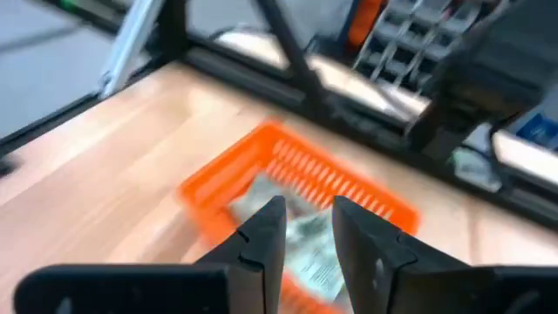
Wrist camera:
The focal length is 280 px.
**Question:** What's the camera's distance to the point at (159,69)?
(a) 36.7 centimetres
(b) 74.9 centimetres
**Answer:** a

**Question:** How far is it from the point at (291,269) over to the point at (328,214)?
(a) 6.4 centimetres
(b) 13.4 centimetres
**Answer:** a

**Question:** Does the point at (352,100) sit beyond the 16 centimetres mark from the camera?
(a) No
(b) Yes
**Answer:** b

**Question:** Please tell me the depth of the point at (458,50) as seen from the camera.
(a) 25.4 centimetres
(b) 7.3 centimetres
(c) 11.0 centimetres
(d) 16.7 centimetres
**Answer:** a

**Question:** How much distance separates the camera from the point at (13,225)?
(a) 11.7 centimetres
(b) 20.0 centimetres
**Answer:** b

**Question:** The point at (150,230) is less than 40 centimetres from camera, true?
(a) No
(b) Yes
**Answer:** b

